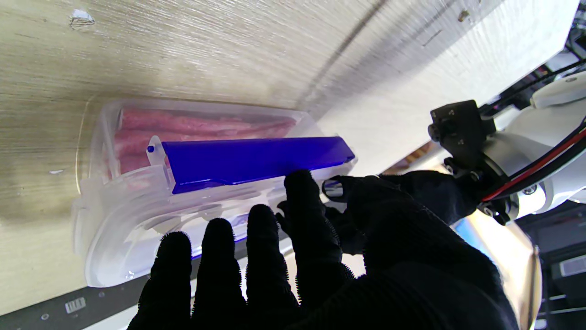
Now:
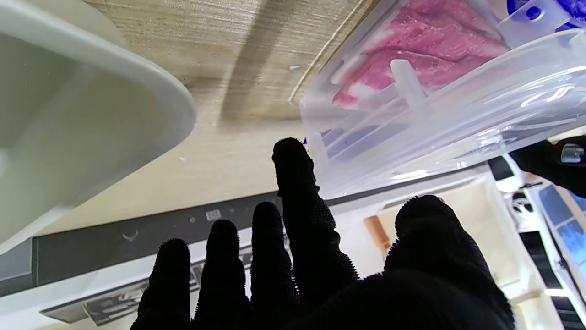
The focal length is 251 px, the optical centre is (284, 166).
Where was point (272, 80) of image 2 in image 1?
[39, 183]
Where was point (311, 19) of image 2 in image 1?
[37, 142]
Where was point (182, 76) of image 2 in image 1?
out of view
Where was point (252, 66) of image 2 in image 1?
[0, 178]
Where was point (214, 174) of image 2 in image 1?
[45, 265]
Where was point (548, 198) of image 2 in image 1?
hidden
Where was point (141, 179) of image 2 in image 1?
out of view
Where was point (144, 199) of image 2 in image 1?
out of view
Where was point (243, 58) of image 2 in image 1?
out of view
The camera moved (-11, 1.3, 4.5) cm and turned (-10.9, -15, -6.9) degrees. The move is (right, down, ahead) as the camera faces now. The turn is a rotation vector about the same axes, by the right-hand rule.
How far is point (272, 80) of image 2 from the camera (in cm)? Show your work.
Match in image 1: (39, 183)
Lens distortion: small
Corrected for the turn = (39, 183) rotated by (10.9, 15, 6.9) degrees = (143, 115)
Shift in x = 143 - 272 = -129 px
Pixels from centre = 143 - 284 = -141 px
Depth = (focal length * move right - pixels from centre * move ahead) / shift = (251 * (-11) - (-141) * 4.5) / (-129) = (-2761 - (-634.5)) / (-129) = -2126.5 / (-129) = 16.5 cm
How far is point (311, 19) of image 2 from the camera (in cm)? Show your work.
Match in image 1: (37, 142)
Lens distortion: small
Corrected for the turn = (37, 142) rotated by (10.9, 15, 6.9) degrees = (141, 79)
Shift in x = 141 - 311 = -170 px
Pixels from centre = 141 - 284 = -143 px
Depth = (focal length * move right - pixels from centre * move ahead) / shift = (251 * (-11) - (-143) * 4.5) / (-170) = (-2761 - (-643.5)) / (-170) = -2117.5 / (-170) = 12.5 cm
